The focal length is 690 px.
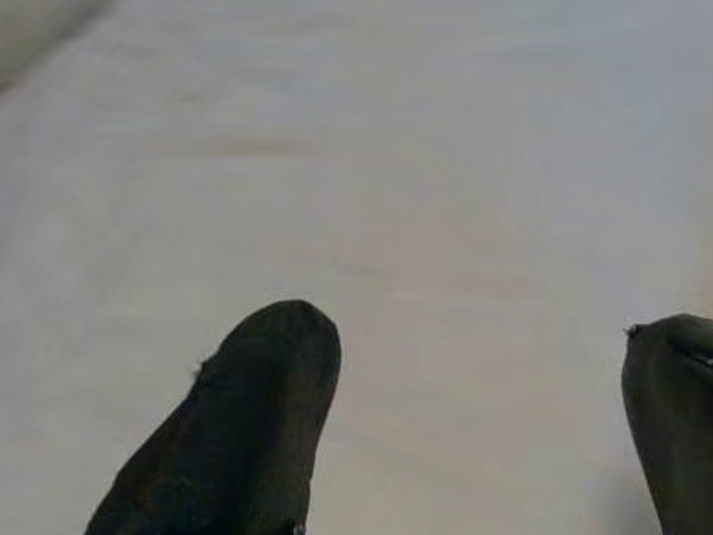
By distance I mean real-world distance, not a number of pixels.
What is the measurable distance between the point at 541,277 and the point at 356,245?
0.12 meters

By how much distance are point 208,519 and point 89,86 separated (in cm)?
88.5

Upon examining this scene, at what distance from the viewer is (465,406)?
28.6 cm

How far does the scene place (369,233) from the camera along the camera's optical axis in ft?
1.27

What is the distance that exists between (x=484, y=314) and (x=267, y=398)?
0.24 metres

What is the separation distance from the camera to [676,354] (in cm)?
8.2

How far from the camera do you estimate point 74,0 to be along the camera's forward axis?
93.9 cm

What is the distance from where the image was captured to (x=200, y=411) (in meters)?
0.07

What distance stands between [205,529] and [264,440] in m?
0.01

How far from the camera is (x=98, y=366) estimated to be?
48.4 cm

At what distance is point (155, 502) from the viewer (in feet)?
0.20

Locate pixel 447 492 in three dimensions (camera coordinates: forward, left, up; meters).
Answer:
(0.270, -0.036, -0.089)

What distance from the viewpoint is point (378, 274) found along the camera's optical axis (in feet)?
1.20

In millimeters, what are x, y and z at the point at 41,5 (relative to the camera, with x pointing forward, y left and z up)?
(942, 400, 334)

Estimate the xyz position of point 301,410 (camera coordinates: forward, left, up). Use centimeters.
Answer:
(8.2, 0.6, -1.7)

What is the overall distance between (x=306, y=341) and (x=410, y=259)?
0.891 feet

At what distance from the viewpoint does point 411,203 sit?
0.38 meters
